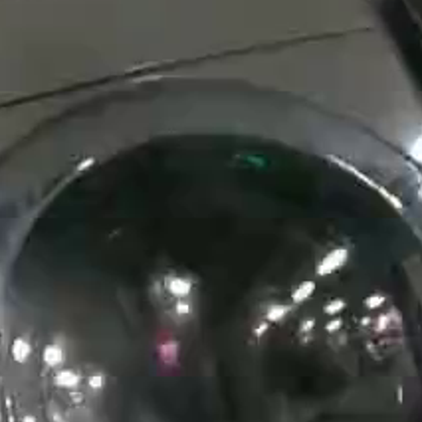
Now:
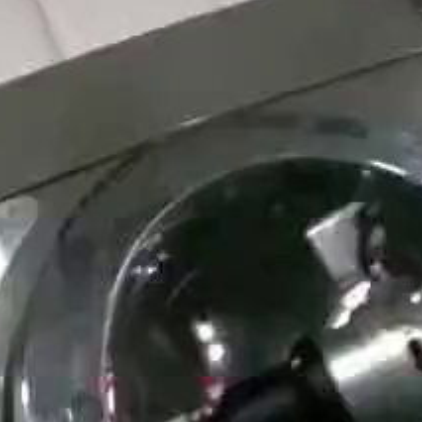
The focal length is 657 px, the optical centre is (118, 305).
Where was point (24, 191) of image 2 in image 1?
out of view
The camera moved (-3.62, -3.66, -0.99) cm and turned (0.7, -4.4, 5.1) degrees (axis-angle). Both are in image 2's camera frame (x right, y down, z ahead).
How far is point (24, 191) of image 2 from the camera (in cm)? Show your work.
Same point in image 1: out of view, so can't triangulate
Depth ≈ 58.8 cm
